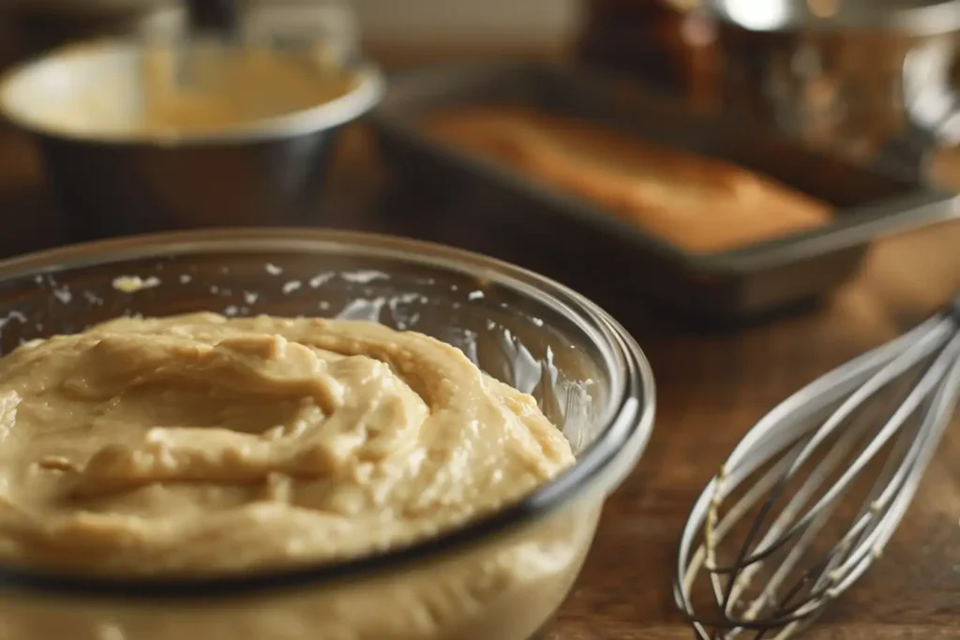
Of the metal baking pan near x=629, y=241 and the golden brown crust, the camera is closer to the metal baking pan.
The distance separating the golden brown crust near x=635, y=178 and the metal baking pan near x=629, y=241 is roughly 4.3 in.
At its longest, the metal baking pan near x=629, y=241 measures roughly 9.4 in.
